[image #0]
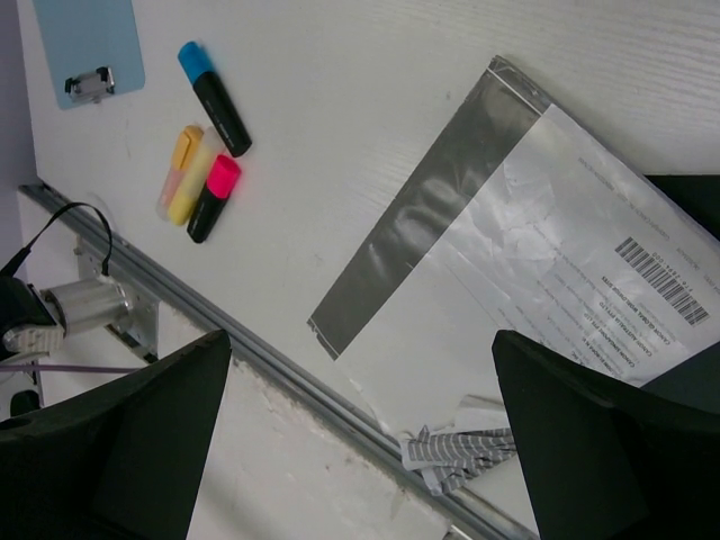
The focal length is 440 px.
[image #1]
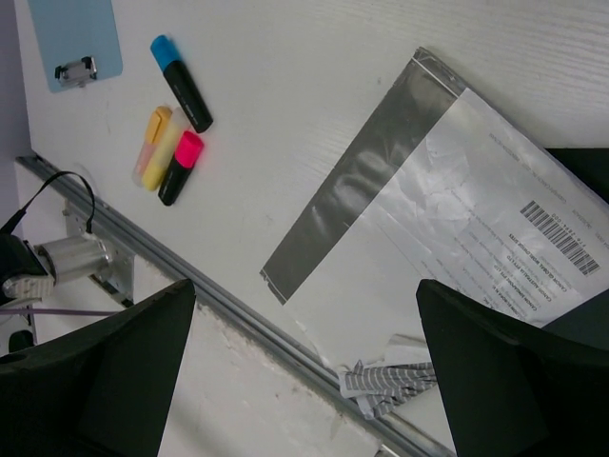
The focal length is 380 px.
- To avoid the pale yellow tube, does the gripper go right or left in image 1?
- Right.
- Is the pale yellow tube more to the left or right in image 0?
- Left.
